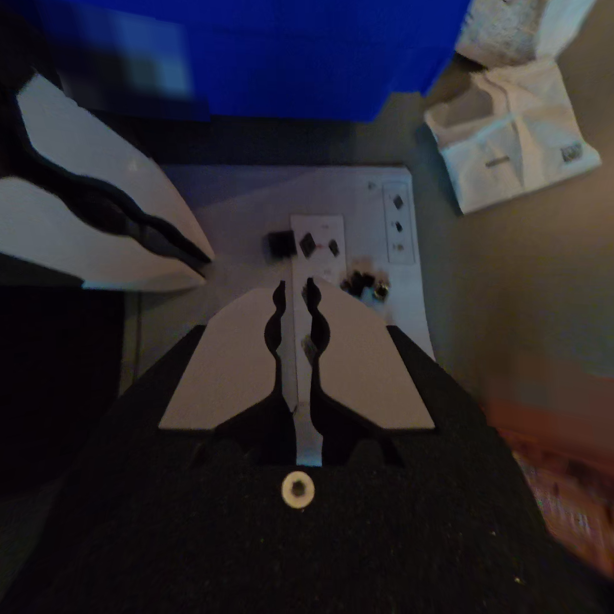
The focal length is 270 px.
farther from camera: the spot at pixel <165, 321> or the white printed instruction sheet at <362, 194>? The white printed instruction sheet at <362, 194>.
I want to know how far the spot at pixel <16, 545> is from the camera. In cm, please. 13.0 cm.
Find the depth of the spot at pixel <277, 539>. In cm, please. 4.4 cm.
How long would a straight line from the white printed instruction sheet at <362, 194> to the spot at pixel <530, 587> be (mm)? 177 mm.
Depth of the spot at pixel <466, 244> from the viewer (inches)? 7.2 in.
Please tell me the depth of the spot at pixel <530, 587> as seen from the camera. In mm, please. 41 mm.
